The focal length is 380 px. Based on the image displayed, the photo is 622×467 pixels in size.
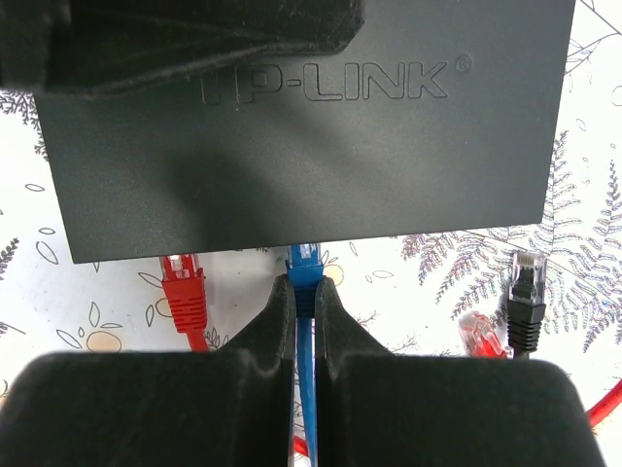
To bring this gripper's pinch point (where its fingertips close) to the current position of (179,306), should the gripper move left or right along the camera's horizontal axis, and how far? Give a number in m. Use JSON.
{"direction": "left", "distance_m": 0.046}

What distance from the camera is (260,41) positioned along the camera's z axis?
3.30 inches

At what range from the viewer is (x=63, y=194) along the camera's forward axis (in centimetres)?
10.9

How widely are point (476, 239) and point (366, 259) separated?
0.049 meters

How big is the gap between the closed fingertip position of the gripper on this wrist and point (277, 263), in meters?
0.015

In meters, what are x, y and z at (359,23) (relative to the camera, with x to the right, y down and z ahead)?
(0.012, -0.054, 0.096)

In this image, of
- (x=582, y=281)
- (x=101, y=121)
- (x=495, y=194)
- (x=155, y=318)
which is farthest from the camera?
(x=582, y=281)

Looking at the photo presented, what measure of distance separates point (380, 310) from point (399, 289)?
0.013m

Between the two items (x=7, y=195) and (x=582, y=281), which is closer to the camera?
(x=7, y=195)

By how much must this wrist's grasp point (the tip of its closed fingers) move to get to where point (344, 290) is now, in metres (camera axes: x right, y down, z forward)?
(0.015, 0.003, 0.011)

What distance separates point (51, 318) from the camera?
0.471 feet

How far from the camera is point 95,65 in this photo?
6.2cm

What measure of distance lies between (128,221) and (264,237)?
0.041 meters

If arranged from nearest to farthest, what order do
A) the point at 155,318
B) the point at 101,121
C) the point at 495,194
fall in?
the point at 101,121
the point at 495,194
the point at 155,318

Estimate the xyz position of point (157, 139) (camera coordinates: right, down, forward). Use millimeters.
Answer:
(-43, -28, 107)

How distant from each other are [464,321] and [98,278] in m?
0.156

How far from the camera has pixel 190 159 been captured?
0.110 metres

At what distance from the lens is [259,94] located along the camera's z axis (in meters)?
0.107

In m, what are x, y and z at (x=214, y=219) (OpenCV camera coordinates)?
(-0.030, -0.006, 0.117)

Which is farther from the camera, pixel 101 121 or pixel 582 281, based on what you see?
pixel 582 281

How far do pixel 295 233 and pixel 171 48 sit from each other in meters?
0.065

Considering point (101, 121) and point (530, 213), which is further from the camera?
point (530, 213)

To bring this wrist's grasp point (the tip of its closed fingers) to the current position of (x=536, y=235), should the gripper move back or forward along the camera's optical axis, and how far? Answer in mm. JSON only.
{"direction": "forward", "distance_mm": 19}

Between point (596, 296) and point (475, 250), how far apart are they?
0.074 m

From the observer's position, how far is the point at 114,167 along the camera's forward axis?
10.8 cm

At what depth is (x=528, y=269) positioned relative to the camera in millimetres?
162

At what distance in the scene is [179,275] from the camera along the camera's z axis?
0.136 m
